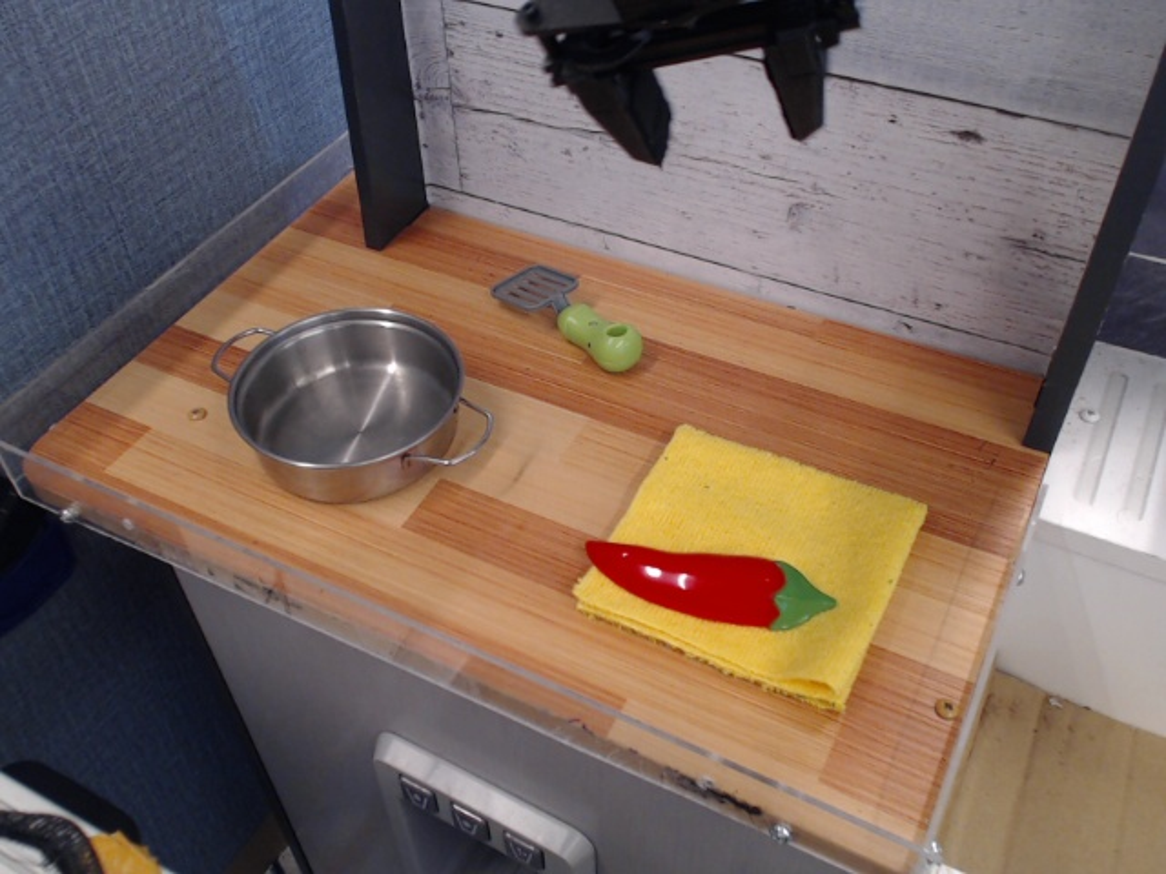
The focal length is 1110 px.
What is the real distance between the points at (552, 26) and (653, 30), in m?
0.034
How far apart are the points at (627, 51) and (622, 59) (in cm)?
0.4
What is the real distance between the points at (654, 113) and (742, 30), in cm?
5.7
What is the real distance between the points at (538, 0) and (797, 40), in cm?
8.5
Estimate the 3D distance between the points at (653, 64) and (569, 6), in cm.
3.2
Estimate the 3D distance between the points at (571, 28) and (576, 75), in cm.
1.6
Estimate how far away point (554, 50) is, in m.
0.359
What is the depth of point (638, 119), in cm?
37.3
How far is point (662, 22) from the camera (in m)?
0.325
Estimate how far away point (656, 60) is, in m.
0.353
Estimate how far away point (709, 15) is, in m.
0.343
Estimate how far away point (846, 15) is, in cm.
32.3
